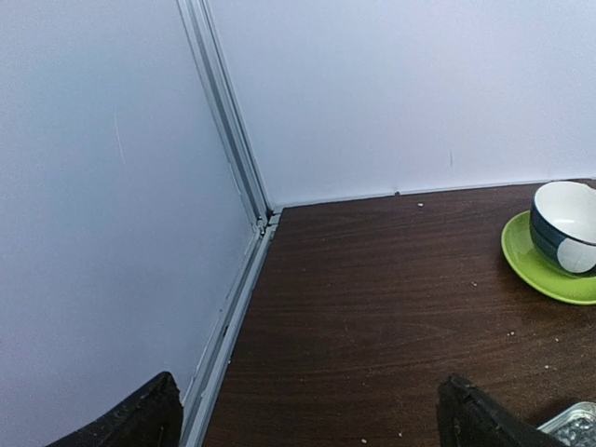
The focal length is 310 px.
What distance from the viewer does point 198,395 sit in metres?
0.250

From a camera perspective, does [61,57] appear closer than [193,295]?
Yes

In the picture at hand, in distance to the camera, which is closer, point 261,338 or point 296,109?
point 261,338

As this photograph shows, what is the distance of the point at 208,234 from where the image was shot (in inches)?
14.47

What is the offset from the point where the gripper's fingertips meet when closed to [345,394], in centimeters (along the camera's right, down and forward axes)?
(3.0, 7.2, 12.7)

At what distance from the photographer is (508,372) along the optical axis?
0.193 metres

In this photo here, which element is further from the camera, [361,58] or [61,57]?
[361,58]

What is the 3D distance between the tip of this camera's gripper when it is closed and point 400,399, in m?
0.150

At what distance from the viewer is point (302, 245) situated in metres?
0.395

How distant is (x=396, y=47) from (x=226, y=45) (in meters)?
0.239

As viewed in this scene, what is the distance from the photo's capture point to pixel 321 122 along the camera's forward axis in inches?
17.15

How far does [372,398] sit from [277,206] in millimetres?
365

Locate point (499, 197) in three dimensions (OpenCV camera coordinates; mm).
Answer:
(274, -49, 384)

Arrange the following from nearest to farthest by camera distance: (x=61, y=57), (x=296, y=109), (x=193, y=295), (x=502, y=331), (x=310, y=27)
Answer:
(x=61, y=57) → (x=502, y=331) → (x=193, y=295) → (x=310, y=27) → (x=296, y=109)

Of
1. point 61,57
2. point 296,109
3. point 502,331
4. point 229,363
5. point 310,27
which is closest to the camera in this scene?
point 61,57

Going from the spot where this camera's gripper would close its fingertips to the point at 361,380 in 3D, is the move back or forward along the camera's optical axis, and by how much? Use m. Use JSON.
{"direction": "forward", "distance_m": 0.134}

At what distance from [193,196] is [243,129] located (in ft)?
0.528

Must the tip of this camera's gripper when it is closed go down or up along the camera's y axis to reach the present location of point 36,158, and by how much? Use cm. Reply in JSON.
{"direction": "up", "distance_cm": 10.2}

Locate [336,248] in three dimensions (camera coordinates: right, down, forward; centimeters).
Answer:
(3.7, 1.9, 37.5)

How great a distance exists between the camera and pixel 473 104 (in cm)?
38.1

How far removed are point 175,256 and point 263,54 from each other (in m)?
0.299

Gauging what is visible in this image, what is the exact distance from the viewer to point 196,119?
14.33 inches

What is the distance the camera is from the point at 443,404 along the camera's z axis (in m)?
0.087

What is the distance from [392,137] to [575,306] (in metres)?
0.327

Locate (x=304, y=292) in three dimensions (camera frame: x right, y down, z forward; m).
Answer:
(-0.002, 0.063, 0.325)

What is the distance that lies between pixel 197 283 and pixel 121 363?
137 millimetres

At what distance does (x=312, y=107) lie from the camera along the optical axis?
1.395 ft
